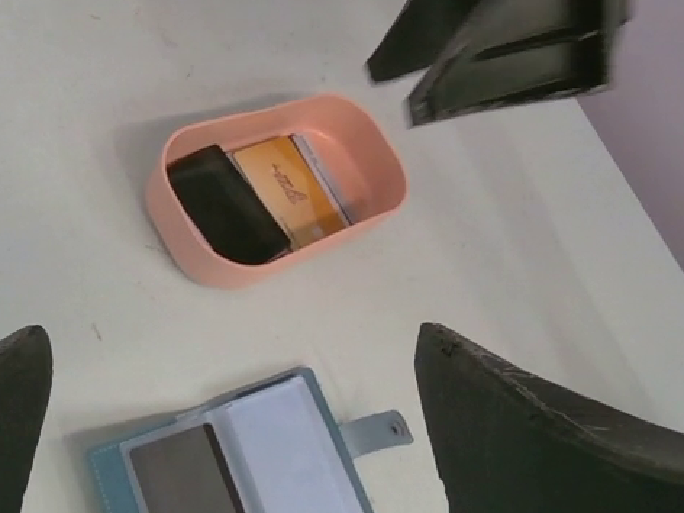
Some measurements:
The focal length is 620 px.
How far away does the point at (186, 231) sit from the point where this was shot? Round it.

Looks like 34 cm.

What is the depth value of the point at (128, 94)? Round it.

Estimated at 41 cm.

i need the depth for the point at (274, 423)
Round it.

Close to 36 cm.

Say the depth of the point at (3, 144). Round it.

I'd estimate 34 cm.

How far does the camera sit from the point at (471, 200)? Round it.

57 cm.

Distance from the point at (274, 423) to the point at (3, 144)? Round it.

About 23 cm apart.

